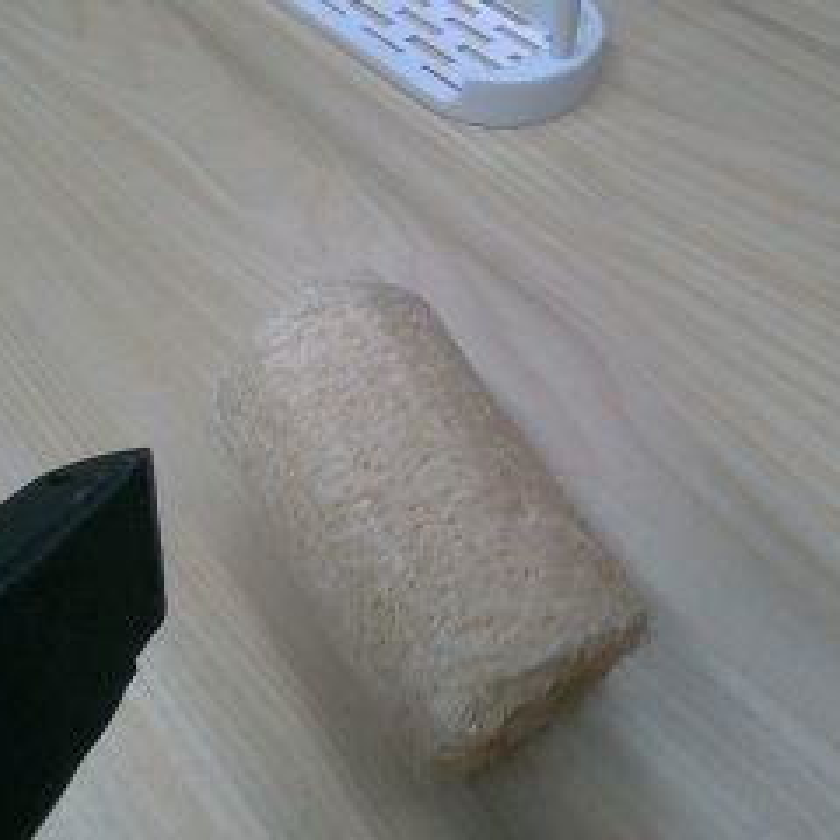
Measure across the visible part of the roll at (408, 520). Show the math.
Physical size ≈ 4.4 cm
Opposite edges: (317, 589), (524, 434)
Size in pixels = √((524 − 317)² + (589 − 434)²) = 259 px
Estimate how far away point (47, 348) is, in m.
0.193
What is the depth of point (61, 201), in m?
0.222
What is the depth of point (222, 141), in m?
0.236
